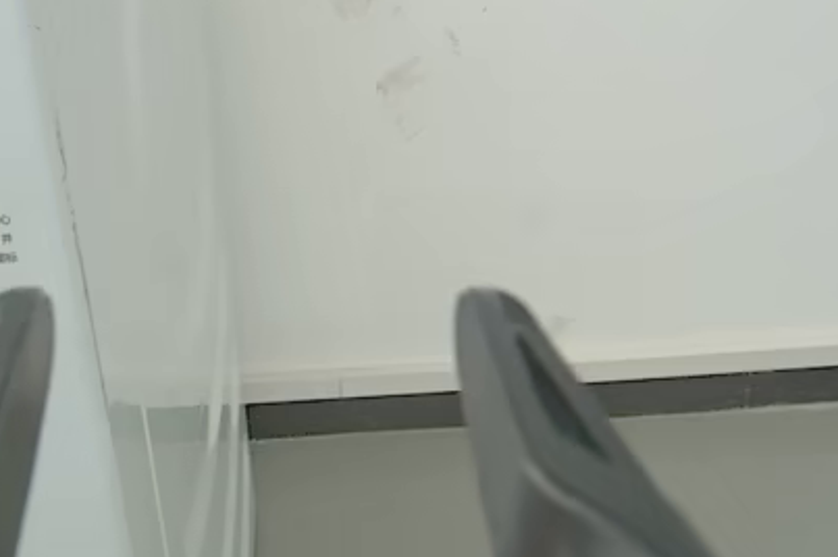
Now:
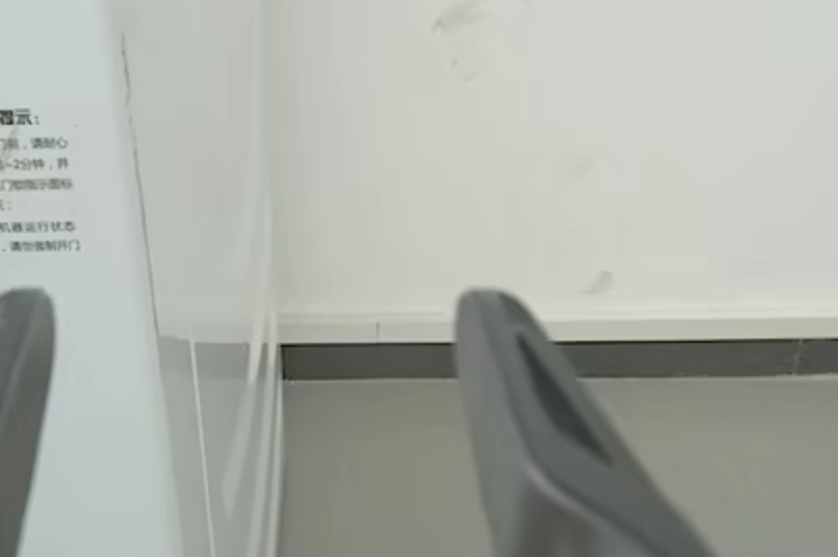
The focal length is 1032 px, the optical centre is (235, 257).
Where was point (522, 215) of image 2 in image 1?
[472, 266]
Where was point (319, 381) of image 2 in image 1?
[281, 439]
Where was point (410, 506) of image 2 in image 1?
out of view
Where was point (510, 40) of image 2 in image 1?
[448, 99]
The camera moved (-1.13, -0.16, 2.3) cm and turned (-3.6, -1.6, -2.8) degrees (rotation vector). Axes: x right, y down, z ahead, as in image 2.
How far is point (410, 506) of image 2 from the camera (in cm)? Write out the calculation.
In image 1: out of view, so can't triangulate
Depth: about 89.7 cm
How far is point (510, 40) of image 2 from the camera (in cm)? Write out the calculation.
In image 1: (448, 99)
Lens distortion: small
With the camera's turn undone = (448, 99) rotated by (3.6, 1.6, 2.8) degrees = (490, 42)
Parallax in x = 490 - 510 = -20 px
Pixels from centre = 490 - 235 = 255 px
Depth = (focal length * move right - pixels from centre * move ahead) / parallax = (1032 * (-1.13) - 255 * 2.3) / (-20) = (-1166.16 - 586.5) / (-20) = -1752.66 / (-20) = 87.6 cm
